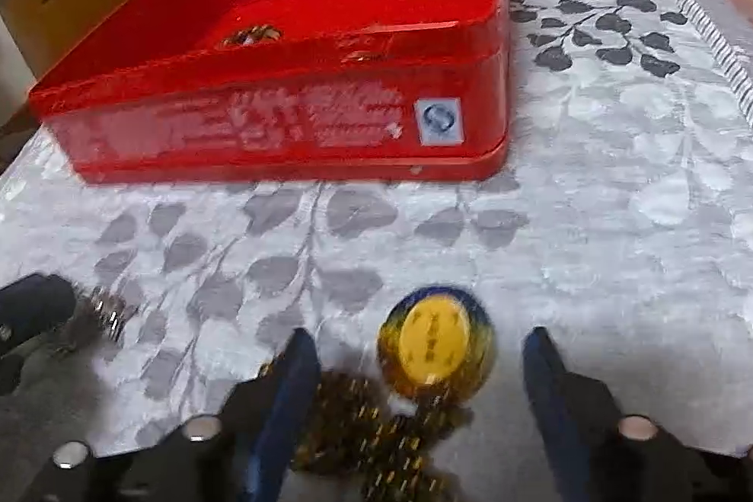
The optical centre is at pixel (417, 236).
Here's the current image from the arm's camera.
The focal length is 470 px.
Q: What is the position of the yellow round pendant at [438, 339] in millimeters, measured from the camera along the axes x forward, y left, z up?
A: (128, -5, -32)
